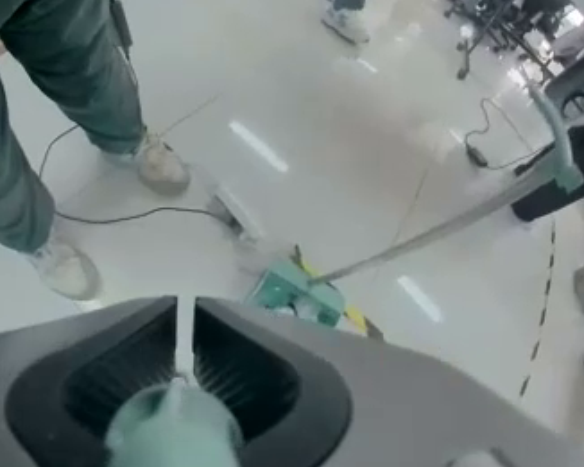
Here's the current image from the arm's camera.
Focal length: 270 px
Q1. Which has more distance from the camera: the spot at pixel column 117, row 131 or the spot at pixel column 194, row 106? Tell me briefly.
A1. It's the spot at pixel column 194, row 106.

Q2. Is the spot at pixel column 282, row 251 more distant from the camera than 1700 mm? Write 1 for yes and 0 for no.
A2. 0

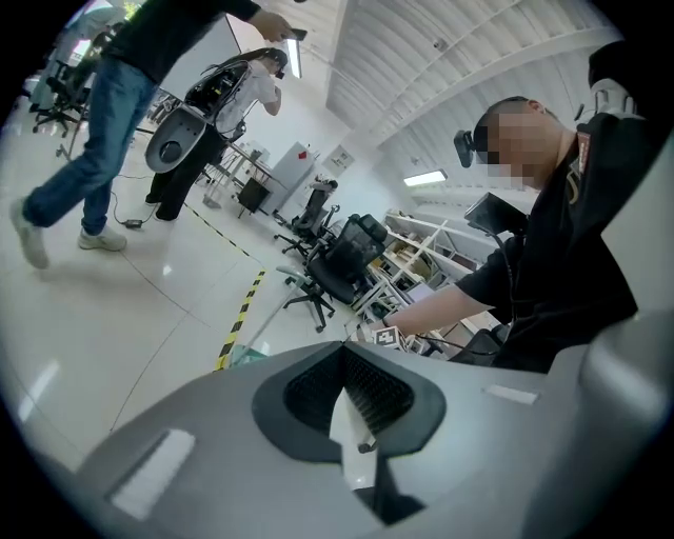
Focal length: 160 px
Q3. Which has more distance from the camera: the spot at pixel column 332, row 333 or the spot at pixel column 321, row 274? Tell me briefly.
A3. It's the spot at pixel column 332, row 333.

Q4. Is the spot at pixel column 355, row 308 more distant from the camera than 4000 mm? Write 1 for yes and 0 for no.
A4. 0

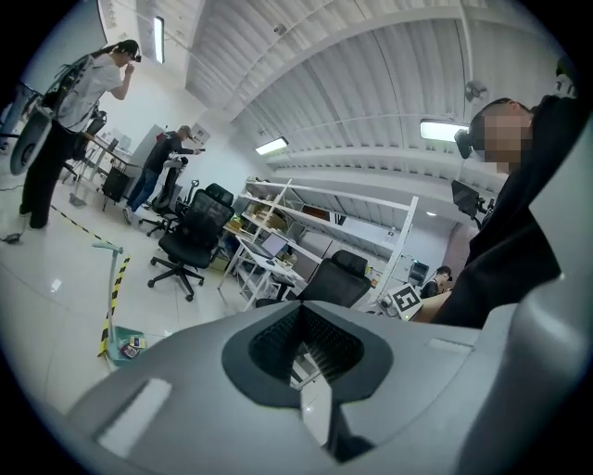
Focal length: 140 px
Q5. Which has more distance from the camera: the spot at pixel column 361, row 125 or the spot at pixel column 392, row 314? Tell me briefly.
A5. It's the spot at pixel column 361, row 125.

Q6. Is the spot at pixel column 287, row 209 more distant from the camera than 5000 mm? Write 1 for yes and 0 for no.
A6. 0

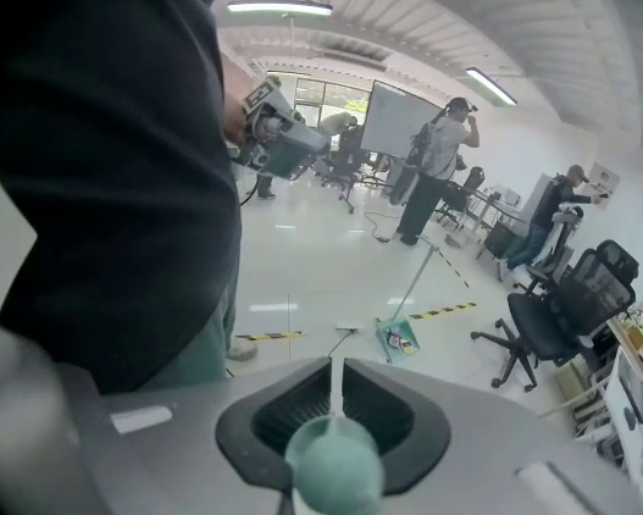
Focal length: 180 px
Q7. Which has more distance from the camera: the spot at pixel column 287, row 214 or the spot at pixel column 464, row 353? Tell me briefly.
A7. It's the spot at pixel column 287, row 214.

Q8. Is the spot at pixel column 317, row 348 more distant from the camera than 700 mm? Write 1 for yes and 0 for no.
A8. 1

